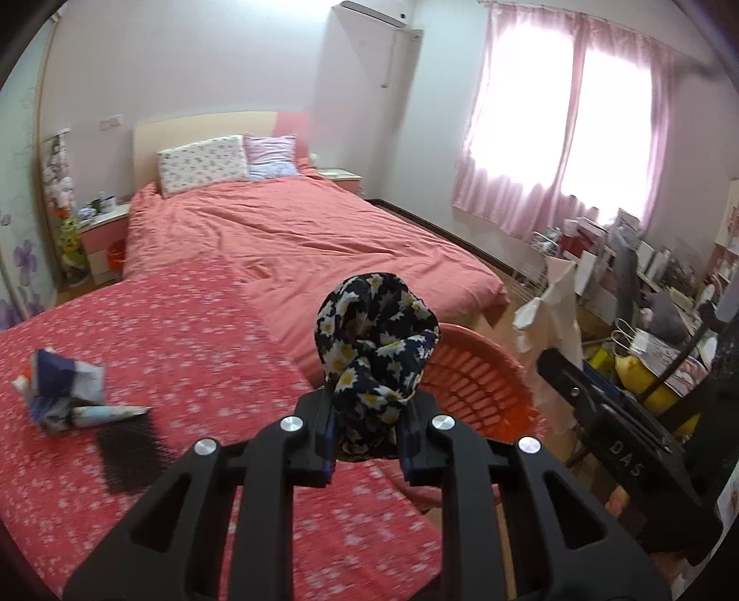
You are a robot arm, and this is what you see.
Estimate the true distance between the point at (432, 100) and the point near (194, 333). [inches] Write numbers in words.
One hundred eighteen inches

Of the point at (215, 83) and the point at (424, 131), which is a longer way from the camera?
The point at (424, 131)

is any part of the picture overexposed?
yes, the window is blown out to white by the light coming through it.

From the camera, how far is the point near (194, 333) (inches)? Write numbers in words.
Twelve inches

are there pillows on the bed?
yes, there are pillows up by the headboard.

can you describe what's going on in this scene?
a black gripper is holding a bunched-up dark cloth with a daisy print in a bedroom. a red patterned surface with a few items on it is on the left, and a bed with pinkish-red covers is behind. a red basket sits past the cloth, and there's a lot of clutter on the right by the curtained window.

